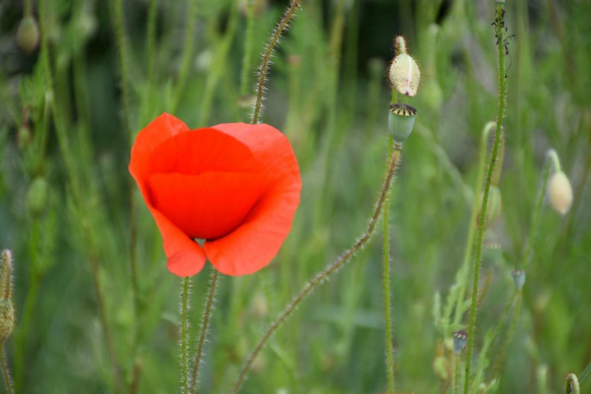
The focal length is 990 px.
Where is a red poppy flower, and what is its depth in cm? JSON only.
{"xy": [217, 192], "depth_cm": 38.1}
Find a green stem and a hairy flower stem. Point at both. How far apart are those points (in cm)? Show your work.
Green stem: pixel (387, 282), depth ≈ 41.6 cm
Hairy flower stem: pixel (323, 273), depth ≈ 40.6 cm
Offset across the image ≈ 2.7 cm
Depth offset = 41.6 - 40.6 = 1.0 cm
Straight-line distance = √(offset across the image² + depth offset²) = √(2.7² + 1.0²) = 2.9 cm
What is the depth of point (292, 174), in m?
0.393
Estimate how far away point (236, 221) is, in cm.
40.1
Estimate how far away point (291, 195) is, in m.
0.388
